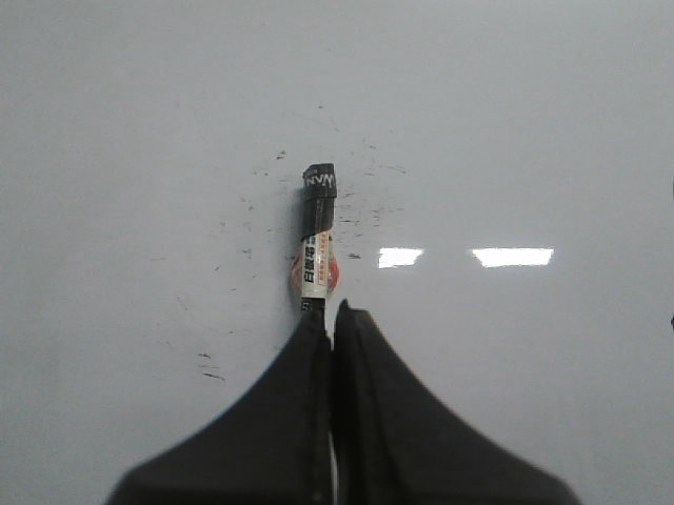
Operator: Distance from camera to the marker at 317,237: does it exceed 10 centimetres?
Robot: Yes
Operator: Estimate the true distance between the marker at 317,237 and the spot at pixel 576,27. Report lengths in cm. Tell me briefly.
Robot: approx 22.2 centimetres
Operator: What depth would a depth sensor at the camera report for the spot at pixel 651,309? Report lengths in cm. Tell me briefly.
Robot: Its depth is about 32.4 centimetres.
